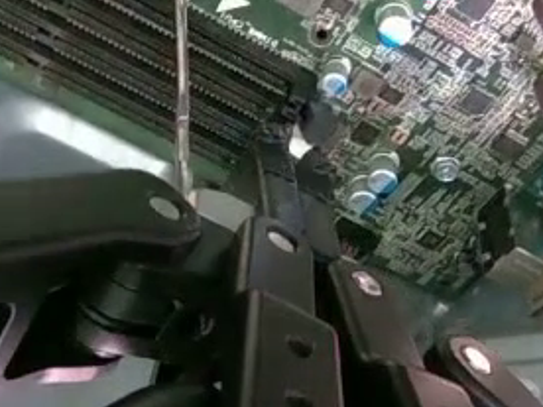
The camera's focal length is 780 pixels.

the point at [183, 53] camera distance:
7.7 in
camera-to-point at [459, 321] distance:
9.5 in
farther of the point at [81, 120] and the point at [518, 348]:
the point at [81, 120]
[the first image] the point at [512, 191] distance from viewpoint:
8.7 in
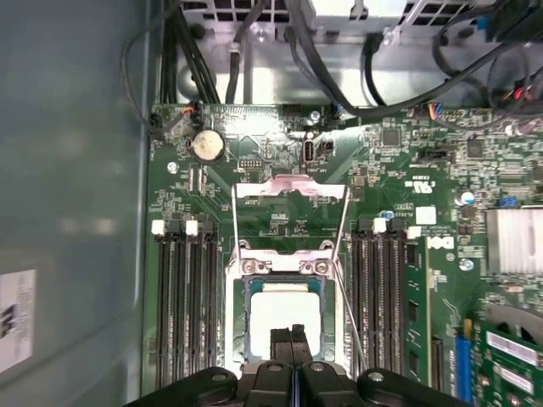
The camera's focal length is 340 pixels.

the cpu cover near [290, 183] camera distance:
8.6 in
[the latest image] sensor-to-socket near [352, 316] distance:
8.5 in
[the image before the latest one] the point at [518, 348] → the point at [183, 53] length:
4.2 in
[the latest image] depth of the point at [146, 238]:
8.6 in
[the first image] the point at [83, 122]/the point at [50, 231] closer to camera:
the point at [50, 231]
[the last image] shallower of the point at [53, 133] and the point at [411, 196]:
the point at [53, 133]
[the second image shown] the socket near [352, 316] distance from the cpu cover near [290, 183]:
3.7 in
